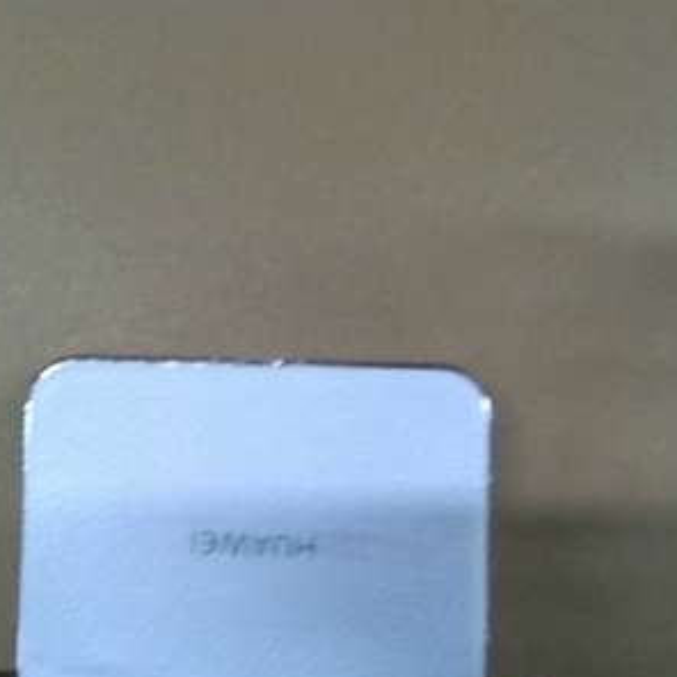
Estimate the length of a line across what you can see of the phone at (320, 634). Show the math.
Physical span ≈ 7.4 cm
Edges: (19, 627), (488, 639)
Apparent span = √((488 - 19)² + (639 - 627)²) = 469 px
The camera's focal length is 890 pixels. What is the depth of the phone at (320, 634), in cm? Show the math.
Distance from the camera = focal length · physical span / apparent span = 890 · 7.4 / 469 = 14.0 cm
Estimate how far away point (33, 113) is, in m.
0.158
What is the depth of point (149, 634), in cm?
13.8
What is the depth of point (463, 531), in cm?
14.2
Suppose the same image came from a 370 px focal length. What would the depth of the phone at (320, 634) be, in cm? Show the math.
Distance from the camera = focal length · physical span / apparent span = 370 · 7.4 / 469 = 5.8 cm
